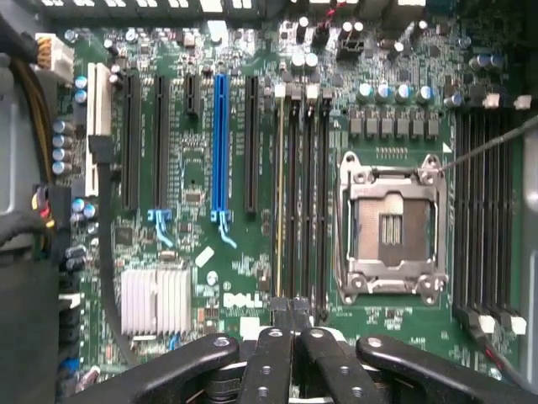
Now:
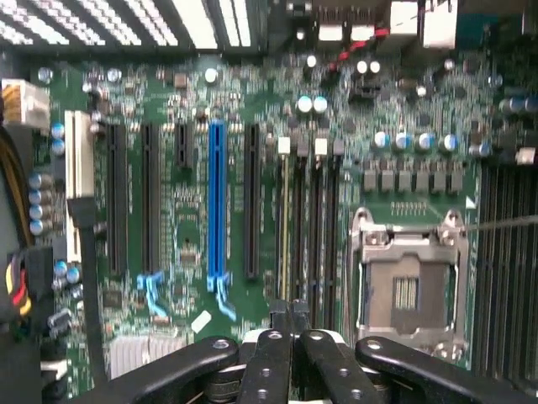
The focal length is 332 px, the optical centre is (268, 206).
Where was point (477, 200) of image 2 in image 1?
[453, 145]
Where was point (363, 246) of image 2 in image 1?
[351, 184]
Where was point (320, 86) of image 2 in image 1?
[312, 45]
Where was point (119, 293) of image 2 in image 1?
[130, 230]
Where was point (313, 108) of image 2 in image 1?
[305, 63]
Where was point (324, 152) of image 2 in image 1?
[315, 97]
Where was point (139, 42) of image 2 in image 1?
[155, 4]
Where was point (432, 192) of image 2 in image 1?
[412, 137]
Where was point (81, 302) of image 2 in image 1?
[95, 239]
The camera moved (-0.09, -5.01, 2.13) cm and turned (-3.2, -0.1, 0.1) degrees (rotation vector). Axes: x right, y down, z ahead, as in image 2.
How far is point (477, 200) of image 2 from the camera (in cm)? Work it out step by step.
Match in image 1: (453, 145)
Lens distortion: small
Corrected for the turn = (453, 145) rotated by (3.2, 0.1, -0.1) degrees = (456, 125)
Shift in y = 125 - 200 = -75 px
Pixels from centre = 125 - 206 = -81 px
Depth = (focal length * move down - pixels from centre * move ahead) / shift = (332 * (-5.01) - (-81) * 2.13) / (-75) = (-1663.32 - (-172.53)) / (-75) = -1490.79 / (-75) = 19.9 cm
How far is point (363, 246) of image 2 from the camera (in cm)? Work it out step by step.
Match in image 1: (351, 184)
Lens distortion: small
Corrected for the turn = (351, 184) rotated by (3.2, 0.1, -0.1) degrees = (352, 165)
Shift in y = 165 - 246 = -81 px
Pixels from centre = 165 - 206 = -41 px
Depth = (focal length * move down - pixels from centre * move ahead) / shift = (332 * (-5.01) - (-41) * 2.13) / (-81) = (-1663.32 - (-87.33)) / (-81) = -1575.99 / (-81) = 19.5 cm
